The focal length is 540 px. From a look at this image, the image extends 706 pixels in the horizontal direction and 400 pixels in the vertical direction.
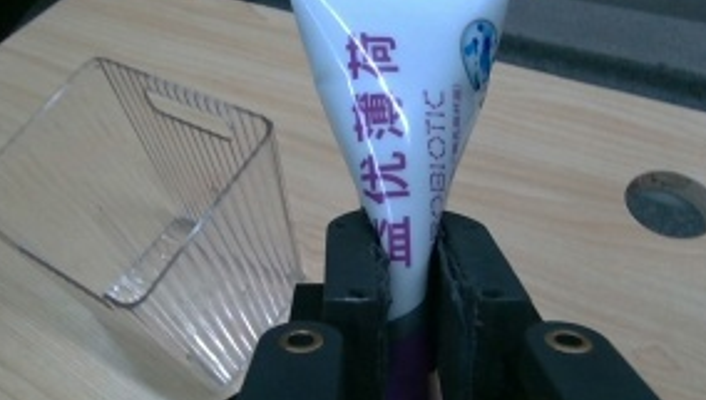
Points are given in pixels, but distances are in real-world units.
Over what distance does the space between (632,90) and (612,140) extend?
1002mm

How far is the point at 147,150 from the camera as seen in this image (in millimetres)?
294

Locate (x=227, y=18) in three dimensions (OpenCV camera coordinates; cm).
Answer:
(-11.0, -15.9, 47.9)

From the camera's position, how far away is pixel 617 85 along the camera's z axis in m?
1.224

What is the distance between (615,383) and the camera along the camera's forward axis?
0.061 metres

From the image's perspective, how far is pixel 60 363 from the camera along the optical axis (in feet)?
0.940

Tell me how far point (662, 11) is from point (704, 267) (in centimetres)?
133.5

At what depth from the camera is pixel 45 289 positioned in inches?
12.50

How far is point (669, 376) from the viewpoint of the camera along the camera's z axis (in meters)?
0.250

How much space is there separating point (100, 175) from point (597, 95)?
1.041 feet

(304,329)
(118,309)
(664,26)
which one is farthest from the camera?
(664,26)

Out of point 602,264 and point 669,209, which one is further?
point 669,209

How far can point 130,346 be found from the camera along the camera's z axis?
0.289m

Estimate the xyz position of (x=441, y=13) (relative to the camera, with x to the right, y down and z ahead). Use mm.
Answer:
(13, -28, 83)

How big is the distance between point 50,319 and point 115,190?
87 millimetres

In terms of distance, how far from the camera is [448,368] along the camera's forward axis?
0.086 meters

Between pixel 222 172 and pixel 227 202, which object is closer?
pixel 227 202

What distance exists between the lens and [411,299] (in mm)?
92

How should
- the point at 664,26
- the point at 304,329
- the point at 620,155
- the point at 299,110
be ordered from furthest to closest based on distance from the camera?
the point at 664,26
the point at 299,110
the point at 620,155
the point at 304,329

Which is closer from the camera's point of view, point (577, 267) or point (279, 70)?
point (577, 267)

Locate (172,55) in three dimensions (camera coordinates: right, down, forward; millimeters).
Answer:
(-149, -119, 451)

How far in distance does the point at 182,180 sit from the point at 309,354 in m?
0.251

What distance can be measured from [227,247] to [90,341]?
0.135 m
